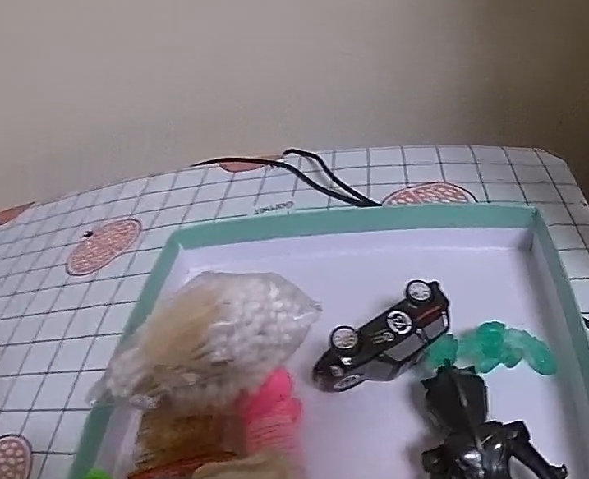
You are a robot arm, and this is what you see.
Depth difference? point (462,25) vs. point (2,374). (Unit: centimetres)
Answer: 12.5 cm
For this image, is the camera closer to the gridded tablecloth @ (38,269) or not, when compared with point (106,361)? Reply YES or NO.
Answer: NO
Looking at this photo, what's the depth of point (161,298) (centimetres)?
Answer: 30.0 cm
Give me the depth of point (18,388). (Unit: centimetres)
Answer: 29.1 cm
Depth to point (208,209), please. (Unit: centimetres)
Answer: 41.1 cm
